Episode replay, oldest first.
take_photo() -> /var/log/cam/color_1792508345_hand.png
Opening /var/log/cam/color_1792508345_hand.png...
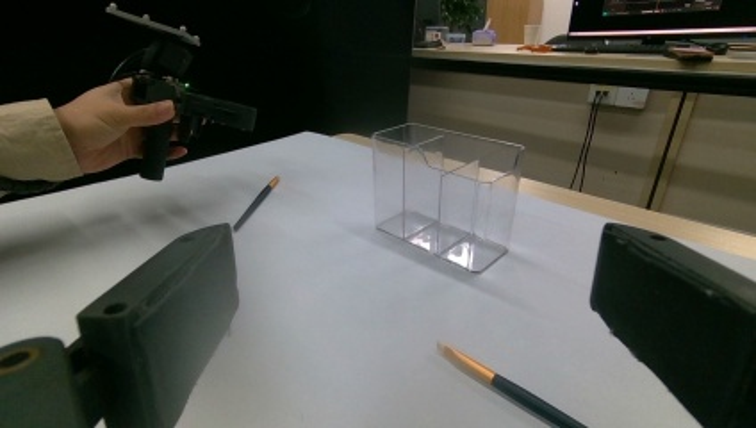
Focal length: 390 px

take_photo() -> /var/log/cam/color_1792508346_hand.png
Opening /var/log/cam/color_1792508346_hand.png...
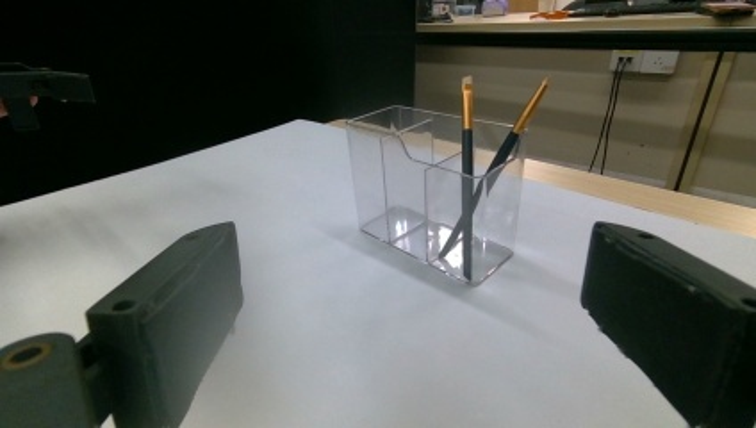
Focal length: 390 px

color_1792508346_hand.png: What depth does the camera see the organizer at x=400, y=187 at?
289 millimetres

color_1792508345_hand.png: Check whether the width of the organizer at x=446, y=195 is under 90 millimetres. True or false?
False

